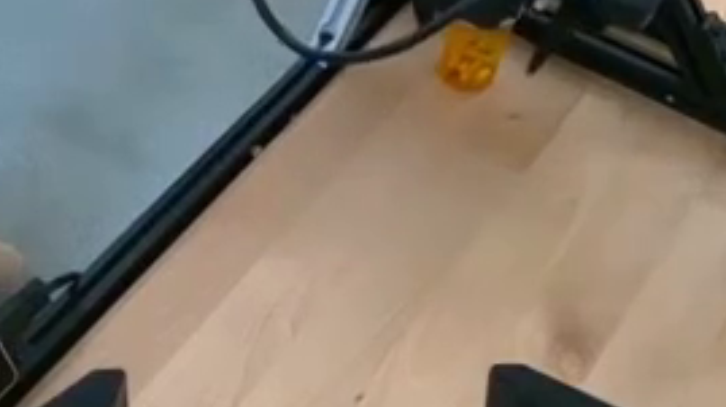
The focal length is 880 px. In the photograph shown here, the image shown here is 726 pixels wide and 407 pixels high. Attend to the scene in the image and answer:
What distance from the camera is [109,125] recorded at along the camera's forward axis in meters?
1.592

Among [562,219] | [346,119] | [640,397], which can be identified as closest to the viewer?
[640,397]

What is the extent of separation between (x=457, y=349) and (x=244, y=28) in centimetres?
136.5

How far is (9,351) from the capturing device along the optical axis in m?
0.430

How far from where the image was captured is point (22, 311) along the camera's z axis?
1.444 feet

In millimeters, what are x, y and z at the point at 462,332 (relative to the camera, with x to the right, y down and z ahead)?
(54, 74, 501)

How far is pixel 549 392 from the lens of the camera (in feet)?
0.323

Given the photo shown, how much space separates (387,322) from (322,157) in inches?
4.95

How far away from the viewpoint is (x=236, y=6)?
5.877 ft

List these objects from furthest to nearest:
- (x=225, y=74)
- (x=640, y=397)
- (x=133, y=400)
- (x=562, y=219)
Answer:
1. (x=225, y=74)
2. (x=562, y=219)
3. (x=640, y=397)
4. (x=133, y=400)

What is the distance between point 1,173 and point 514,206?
47.55 inches

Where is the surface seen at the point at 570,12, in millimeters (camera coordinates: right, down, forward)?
(115, -108, 524)

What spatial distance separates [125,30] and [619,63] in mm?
1323

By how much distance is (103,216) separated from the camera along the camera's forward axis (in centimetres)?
146.2

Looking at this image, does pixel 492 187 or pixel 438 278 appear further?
pixel 492 187

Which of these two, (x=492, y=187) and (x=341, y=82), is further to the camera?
(x=341, y=82)

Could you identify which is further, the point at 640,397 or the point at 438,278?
the point at 438,278

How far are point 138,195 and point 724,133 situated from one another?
108.7 cm

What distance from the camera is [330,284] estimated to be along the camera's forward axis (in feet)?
1.683

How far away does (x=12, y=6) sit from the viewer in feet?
5.785

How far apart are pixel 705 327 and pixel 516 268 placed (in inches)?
4.24

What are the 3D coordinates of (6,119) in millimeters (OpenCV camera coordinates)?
(-675, -160, 1586)

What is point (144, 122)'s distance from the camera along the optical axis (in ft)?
5.251
